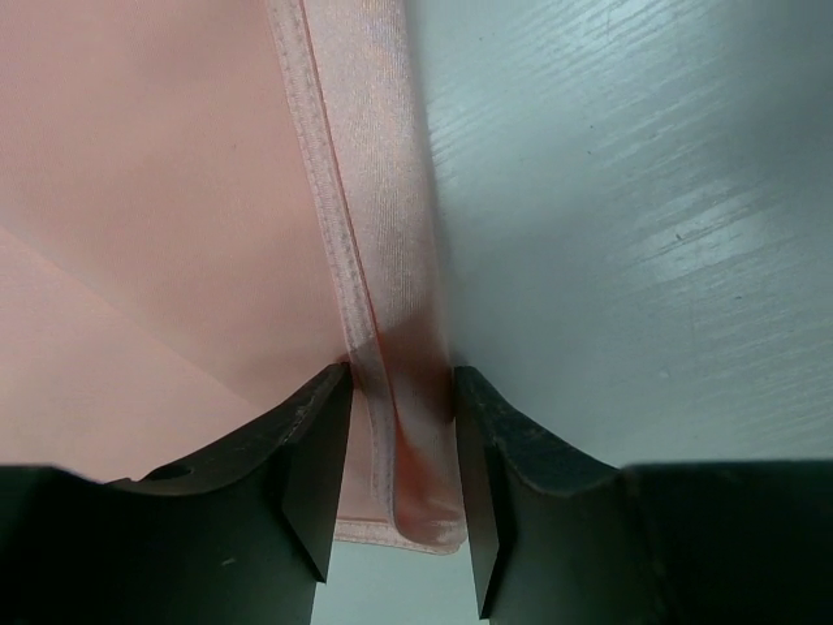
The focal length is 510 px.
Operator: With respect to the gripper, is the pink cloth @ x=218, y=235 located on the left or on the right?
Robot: left
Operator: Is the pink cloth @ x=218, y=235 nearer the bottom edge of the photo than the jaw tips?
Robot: no
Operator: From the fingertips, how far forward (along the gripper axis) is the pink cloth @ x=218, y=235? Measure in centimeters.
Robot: 3.0
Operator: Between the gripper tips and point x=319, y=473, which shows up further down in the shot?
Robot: point x=319, y=473
